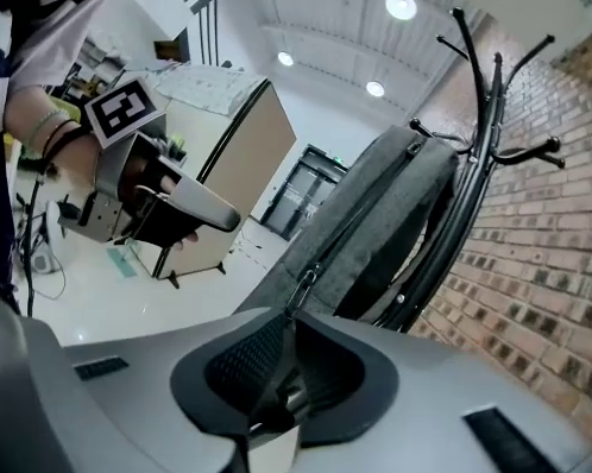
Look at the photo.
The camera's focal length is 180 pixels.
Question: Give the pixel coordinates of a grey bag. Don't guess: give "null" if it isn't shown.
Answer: (382, 202)

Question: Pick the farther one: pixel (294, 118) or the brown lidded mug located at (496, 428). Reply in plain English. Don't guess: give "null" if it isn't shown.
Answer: null

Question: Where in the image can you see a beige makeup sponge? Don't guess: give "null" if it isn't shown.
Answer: null

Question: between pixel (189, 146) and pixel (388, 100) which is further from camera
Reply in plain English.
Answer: Seen from the camera, of pixel (189, 146) and pixel (388, 100) the further one is pixel (388, 100).

